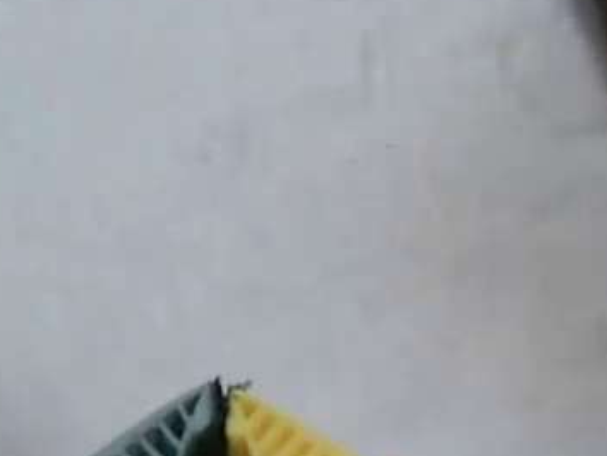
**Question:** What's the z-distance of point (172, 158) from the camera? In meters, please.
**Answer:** 0.268

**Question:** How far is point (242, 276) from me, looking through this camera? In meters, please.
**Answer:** 0.252

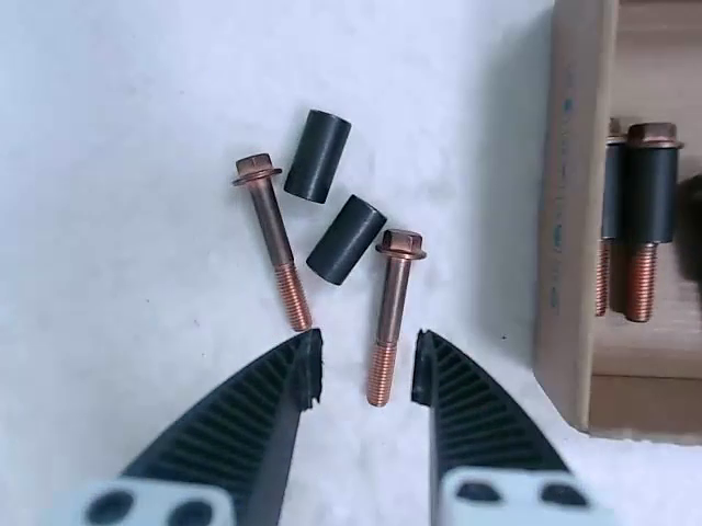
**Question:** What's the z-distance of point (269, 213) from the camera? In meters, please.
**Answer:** 0.200

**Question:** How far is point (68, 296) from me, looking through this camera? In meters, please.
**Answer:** 0.227

